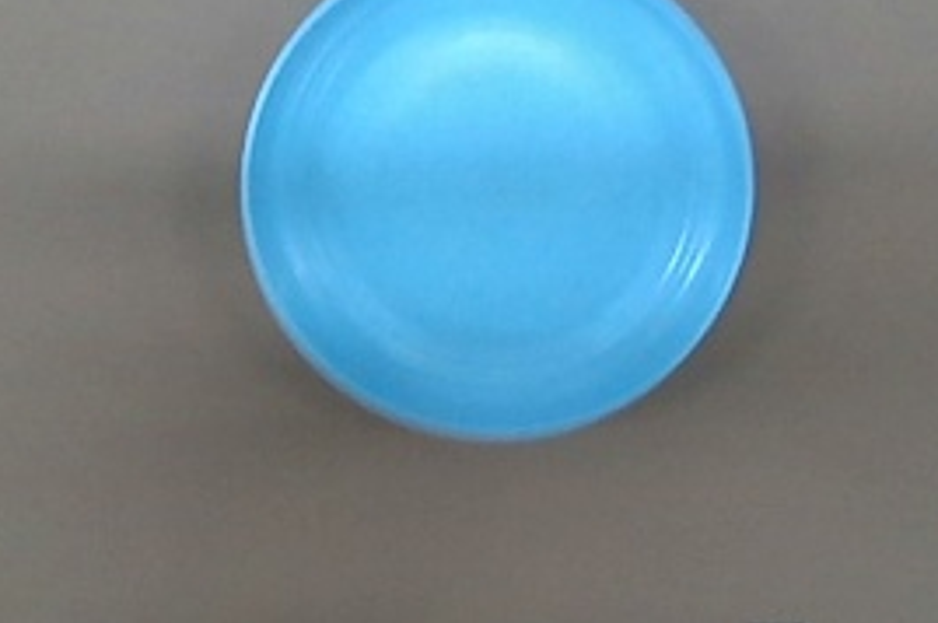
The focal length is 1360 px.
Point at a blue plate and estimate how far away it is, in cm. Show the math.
Position in the image: (498, 148)
Edge pixels: (317, 366), (678, 5)
Apparent size = sqrt((678 - 317)^2 + (366 - 5)^2) = 511 px
Real size ≈ 20.0 cm
Distance from the camera = focal length * real size / apparent size = 1360 * 20.0 / 511 = 53.2 cm
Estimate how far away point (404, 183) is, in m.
0.542
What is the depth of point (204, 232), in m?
0.554
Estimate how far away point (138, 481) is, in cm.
57.1
